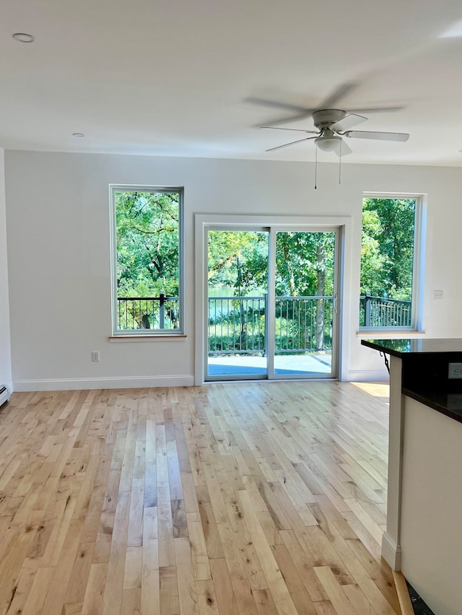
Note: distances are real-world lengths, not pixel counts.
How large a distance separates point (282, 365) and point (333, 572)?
11.8 feet

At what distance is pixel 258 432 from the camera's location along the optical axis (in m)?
3.85

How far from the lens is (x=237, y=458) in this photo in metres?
3.31

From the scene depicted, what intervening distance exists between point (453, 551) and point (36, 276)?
15.2 ft

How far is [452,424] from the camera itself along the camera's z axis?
5.45 ft

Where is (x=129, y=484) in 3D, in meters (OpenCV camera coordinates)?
(-0.66, 1.15, 2.90)

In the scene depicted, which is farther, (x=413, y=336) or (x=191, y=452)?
(x=413, y=336)

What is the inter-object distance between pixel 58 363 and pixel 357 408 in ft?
10.9

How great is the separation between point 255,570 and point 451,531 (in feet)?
2.95

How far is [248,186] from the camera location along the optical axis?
205 inches

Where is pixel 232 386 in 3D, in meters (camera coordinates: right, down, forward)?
(0.01, 0.94, 5.32)

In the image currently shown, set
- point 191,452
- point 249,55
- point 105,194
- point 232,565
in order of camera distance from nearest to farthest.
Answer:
point 232,565 → point 249,55 → point 191,452 → point 105,194

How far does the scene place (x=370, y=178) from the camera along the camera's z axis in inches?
214

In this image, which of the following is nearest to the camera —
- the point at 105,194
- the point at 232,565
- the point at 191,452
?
the point at 232,565

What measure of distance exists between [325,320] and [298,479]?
2904mm

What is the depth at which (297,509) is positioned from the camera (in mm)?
2601

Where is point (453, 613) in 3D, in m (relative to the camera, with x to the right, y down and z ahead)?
(0.81, 1.12, 1.64)

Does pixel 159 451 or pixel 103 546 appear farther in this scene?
pixel 159 451

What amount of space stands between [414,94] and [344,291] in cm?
271

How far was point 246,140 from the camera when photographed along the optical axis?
431cm

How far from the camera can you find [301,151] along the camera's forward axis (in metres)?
4.77

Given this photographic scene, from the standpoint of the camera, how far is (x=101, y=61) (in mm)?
2600

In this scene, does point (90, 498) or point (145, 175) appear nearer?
point (90, 498)
